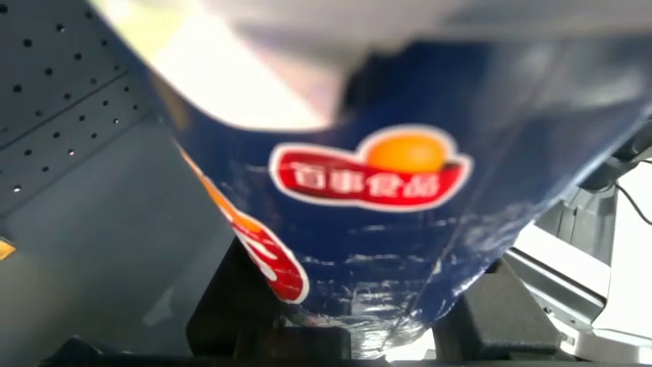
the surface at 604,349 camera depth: 12.1 in
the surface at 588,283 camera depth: 13.1 in
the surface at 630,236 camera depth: 14.3 in
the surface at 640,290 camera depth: 13.0 in
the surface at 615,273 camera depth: 13.3 in
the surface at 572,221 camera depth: 14.8 in
